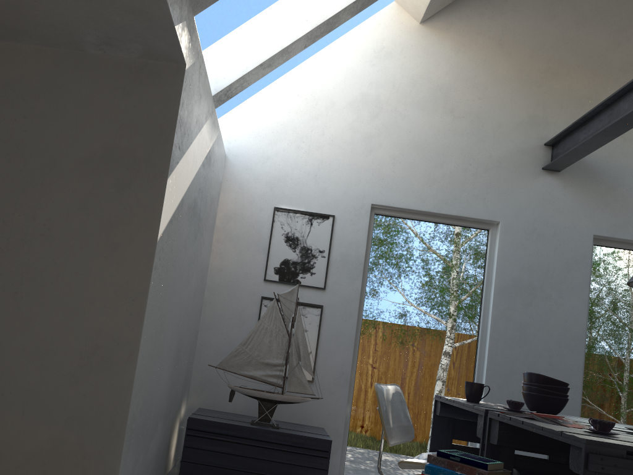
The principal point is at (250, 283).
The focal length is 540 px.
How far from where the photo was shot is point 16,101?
8.08 feet

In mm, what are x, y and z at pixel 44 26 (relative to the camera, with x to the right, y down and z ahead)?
(-867, -1098, 2313)

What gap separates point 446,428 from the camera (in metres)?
3.23

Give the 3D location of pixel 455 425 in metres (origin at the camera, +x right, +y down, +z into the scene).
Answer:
(1.23, 0.85, 3.24)

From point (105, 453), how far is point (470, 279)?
3084 mm

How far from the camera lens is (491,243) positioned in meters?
4.16

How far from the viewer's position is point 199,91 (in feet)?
9.33

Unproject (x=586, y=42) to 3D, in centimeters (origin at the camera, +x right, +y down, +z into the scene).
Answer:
(267, -189, 425)

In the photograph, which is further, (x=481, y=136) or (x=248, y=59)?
(x=481, y=136)

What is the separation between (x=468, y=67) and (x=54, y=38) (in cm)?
326

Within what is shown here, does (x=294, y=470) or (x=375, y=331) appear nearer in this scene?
(x=294, y=470)

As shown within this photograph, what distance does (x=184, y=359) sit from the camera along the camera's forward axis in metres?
3.60

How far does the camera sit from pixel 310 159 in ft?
13.9

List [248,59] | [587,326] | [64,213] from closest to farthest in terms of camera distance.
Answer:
[64,213]
[248,59]
[587,326]

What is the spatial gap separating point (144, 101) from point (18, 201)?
724 mm

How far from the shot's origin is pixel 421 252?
4208mm

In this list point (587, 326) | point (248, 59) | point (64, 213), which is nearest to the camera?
point (64, 213)

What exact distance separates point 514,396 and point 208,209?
2596 millimetres

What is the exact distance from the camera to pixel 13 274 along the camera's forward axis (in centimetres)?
237

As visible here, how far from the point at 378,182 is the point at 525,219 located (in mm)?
1145

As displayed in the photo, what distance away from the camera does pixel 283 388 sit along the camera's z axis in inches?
141

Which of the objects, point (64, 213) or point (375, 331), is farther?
point (375, 331)

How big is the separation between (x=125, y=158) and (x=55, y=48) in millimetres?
621
